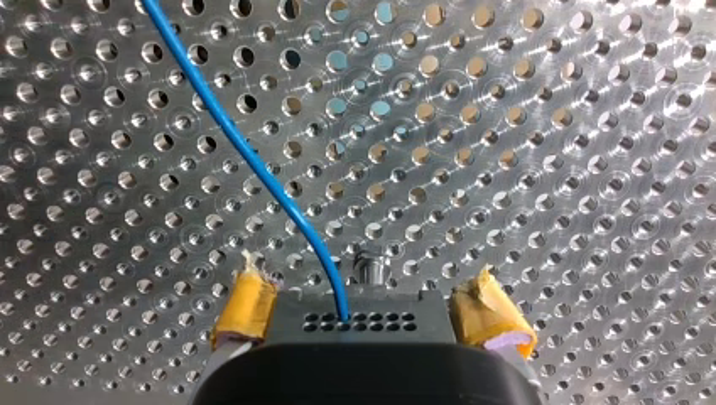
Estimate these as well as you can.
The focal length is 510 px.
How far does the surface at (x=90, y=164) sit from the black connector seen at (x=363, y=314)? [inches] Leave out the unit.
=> 7.7
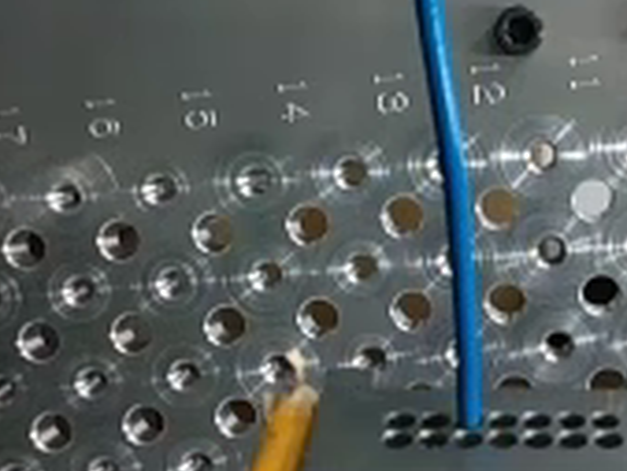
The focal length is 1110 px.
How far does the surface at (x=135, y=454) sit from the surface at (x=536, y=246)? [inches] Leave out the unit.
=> 3.8
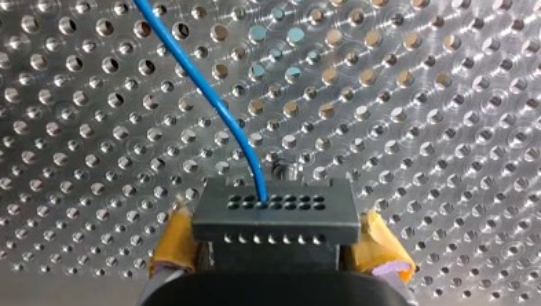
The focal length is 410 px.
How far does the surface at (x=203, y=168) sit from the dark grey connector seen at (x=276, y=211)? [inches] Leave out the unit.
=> 6.1
